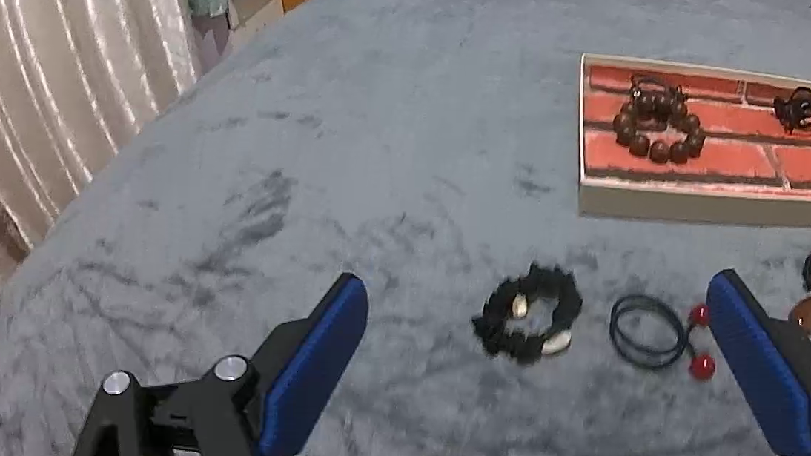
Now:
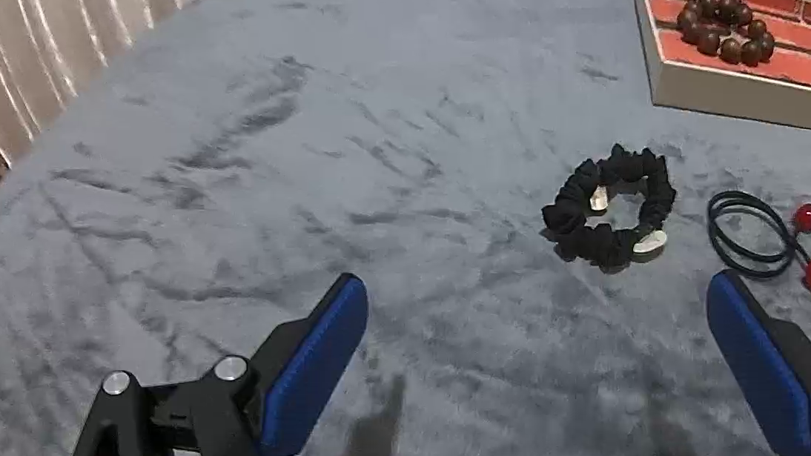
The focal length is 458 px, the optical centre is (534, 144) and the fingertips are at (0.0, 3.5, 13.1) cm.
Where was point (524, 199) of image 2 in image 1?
[461, 306]
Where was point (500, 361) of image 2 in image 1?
[439, 430]
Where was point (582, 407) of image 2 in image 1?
out of view
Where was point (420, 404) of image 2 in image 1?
out of view
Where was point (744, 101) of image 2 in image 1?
[662, 207]
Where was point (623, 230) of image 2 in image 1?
[533, 336]
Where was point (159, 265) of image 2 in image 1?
[185, 352]
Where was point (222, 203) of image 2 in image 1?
[230, 305]
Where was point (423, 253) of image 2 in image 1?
[384, 349]
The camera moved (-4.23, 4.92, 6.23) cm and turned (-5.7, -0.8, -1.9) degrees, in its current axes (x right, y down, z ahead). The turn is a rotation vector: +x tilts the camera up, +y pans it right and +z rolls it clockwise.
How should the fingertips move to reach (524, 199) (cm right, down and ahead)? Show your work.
In image 1: (461, 306)
Lens distortion: too large to triangulate
Depth: about 23.9 cm
Right of the camera = (x - centre x) * depth / focal length = (524 - 534) * 23.9 / 458 = -0.5 cm
Down from the camera = (y - centre y) * depth / focal length = (199 - 144) * 23.9 / 458 = 2.9 cm
Offset = (right, down, depth) - fingertips = (-0.5, 2.9, 23.9) - (0.0, 3.5, 13.1) = (-0.5, -0.6, 10.8) cm
Would closing now pinch that exact spot? no
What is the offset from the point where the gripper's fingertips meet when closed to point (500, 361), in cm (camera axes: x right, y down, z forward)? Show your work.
In image 1: (439, 430)
Lens distortion: too large to triangulate
Depth: about 17.2 cm
Right of the camera: about -1.4 cm
Down from the camera: about 8.8 cm
Offset = (right, down, depth) - fingertips = (-1.4, 8.8, 17.2) - (0.0, 3.5, 13.1) = (-1.4, 5.3, 4.1) cm
Would closing now pinch that exact spot? no
